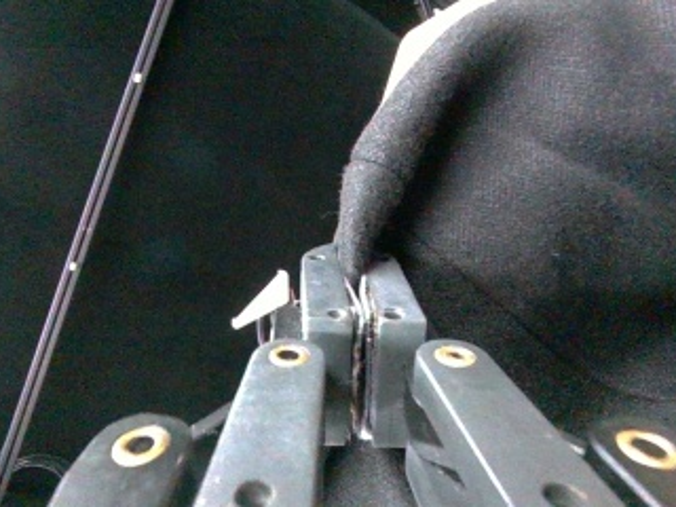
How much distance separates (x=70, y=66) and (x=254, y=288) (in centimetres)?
77.8

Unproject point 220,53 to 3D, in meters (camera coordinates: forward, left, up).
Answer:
(1.282, 0.335, 0.569)

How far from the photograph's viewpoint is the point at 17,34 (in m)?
1.063

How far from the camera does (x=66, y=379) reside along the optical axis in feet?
3.957

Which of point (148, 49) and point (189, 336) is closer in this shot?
point (148, 49)

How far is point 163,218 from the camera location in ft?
4.151

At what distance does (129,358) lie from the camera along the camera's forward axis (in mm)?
1272

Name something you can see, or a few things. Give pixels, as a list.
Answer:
- black cloth (579, 191)

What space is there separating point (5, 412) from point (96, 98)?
2.857ft

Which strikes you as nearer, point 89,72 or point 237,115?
point 89,72

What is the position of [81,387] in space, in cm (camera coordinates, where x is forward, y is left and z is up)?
(122.5, 71.4, -37.4)

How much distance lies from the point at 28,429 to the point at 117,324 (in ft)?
1.190

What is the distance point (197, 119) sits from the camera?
1.274 m

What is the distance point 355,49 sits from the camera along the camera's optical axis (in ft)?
4.799

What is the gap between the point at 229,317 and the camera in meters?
1.384

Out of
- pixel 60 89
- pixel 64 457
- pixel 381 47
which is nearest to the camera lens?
pixel 60 89

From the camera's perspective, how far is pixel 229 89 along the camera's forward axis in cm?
130.4

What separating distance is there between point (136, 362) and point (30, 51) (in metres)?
0.858
